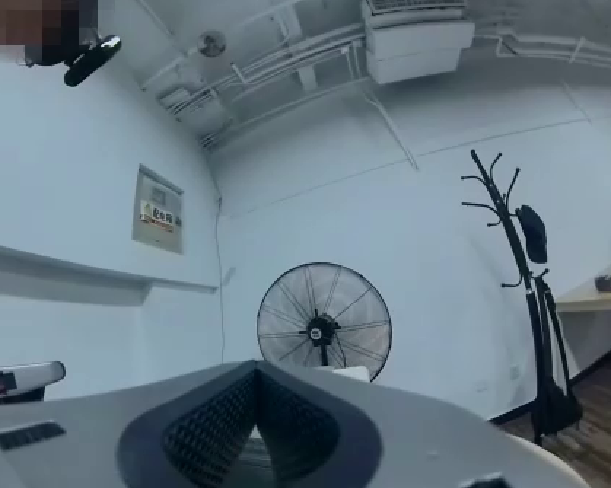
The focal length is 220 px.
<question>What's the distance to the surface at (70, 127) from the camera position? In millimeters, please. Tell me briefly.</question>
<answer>That's 666 mm.</answer>
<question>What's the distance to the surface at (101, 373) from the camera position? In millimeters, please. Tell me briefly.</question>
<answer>That's 694 mm.</answer>
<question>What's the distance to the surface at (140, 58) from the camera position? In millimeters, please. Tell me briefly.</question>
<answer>That's 1136 mm.</answer>
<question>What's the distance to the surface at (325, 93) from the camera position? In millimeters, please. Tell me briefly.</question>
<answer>That's 2010 mm.</answer>
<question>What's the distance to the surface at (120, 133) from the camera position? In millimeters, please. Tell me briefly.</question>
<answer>That's 1026 mm.</answer>
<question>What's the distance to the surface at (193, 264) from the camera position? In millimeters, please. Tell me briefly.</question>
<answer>That's 1487 mm.</answer>
